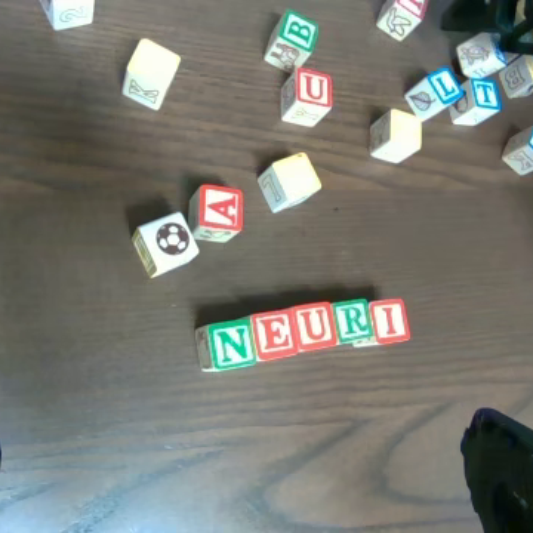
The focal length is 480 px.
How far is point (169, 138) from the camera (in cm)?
35.1
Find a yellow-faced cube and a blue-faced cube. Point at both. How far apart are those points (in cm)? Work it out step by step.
Yellow-faced cube: at (396, 128), depth ≈ 38.5 cm
Blue-faced cube: at (530, 145), depth ≈ 43.5 cm
Offset across the image ≈ 14.1 cm
Depth offset = 43.5 − 38.5 = 5.0 cm
Total distance = √(offset across the image² + depth offset²) = √(14.1² + 5.0²) = 15.0 cm
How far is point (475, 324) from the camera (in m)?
0.407
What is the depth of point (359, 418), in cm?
35.3
